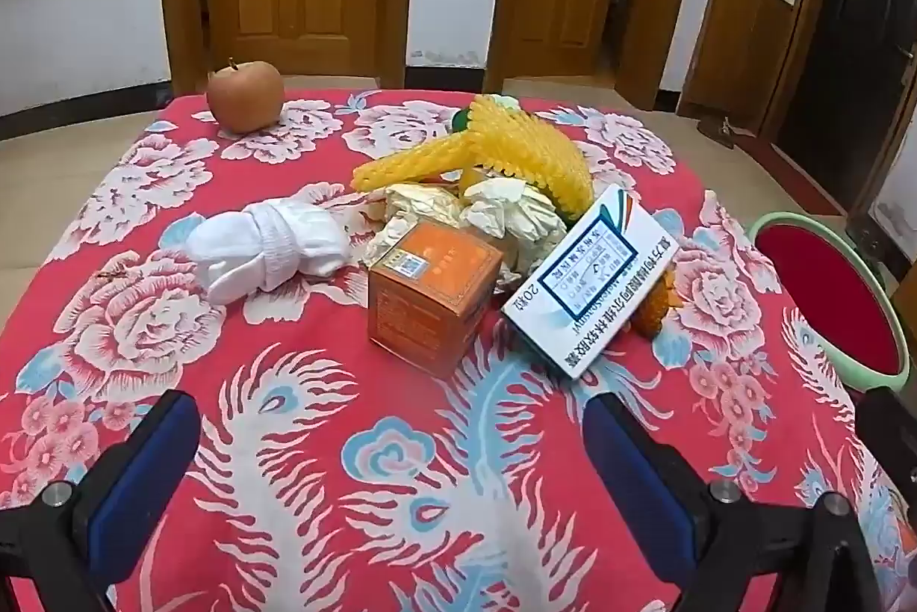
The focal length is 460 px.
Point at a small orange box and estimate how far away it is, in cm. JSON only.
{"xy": [430, 289], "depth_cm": 18.4}
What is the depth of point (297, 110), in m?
0.43
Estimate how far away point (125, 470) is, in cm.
7.2
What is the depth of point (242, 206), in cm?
30.5
